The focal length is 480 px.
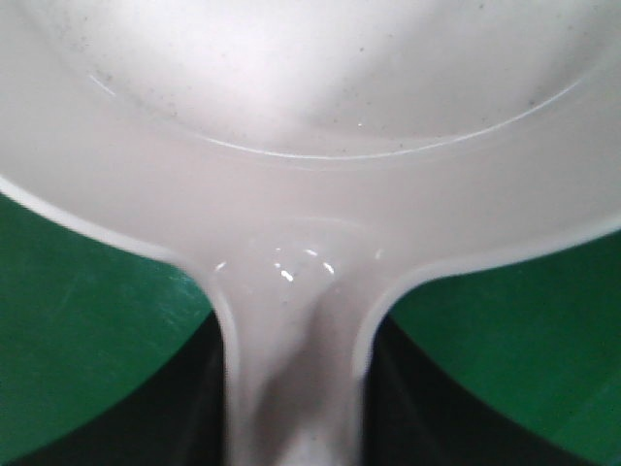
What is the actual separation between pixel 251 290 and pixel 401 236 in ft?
0.121

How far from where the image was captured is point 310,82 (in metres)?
0.143

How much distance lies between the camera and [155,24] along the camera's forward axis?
13.1 centimetres

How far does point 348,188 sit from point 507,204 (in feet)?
0.130

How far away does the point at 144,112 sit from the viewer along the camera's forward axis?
0.148m

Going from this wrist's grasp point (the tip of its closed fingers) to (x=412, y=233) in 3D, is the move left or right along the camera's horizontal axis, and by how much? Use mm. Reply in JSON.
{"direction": "right", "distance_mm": 27}

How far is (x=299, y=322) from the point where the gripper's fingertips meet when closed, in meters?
0.024

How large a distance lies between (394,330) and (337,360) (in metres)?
0.018

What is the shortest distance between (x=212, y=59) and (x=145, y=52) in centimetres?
1.9

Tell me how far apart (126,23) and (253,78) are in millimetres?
37

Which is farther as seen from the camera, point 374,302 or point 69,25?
point 69,25

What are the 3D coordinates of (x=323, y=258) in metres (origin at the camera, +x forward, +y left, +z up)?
(0.107, -0.006, -0.010)

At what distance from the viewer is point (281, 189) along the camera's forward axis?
0.437ft

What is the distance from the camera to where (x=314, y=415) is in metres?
0.092

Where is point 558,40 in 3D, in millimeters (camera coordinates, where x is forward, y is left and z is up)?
(131, -72, 47)

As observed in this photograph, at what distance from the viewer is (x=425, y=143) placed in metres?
0.141

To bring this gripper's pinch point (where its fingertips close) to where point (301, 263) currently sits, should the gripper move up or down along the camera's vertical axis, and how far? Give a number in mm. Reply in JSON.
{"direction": "up", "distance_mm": 19}

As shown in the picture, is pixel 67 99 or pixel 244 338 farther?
pixel 67 99

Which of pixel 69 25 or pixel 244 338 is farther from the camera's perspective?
pixel 69 25

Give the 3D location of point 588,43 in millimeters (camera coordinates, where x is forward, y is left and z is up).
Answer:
(129, -79, 45)

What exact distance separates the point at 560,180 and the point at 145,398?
0.308ft

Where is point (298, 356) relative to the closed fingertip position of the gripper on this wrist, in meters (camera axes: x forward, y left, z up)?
(-0.025, 0.000, 0.001)

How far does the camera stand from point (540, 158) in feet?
0.363

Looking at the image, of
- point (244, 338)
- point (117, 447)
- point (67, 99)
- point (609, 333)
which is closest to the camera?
point (117, 447)

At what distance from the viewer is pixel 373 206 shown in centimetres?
11.9

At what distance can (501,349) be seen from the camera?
0.177 meters

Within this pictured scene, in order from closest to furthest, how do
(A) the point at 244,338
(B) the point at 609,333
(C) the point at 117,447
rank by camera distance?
1. (C) the point at 117,447
2. (A) the point at 244,338
3. (B) the point at 609,333
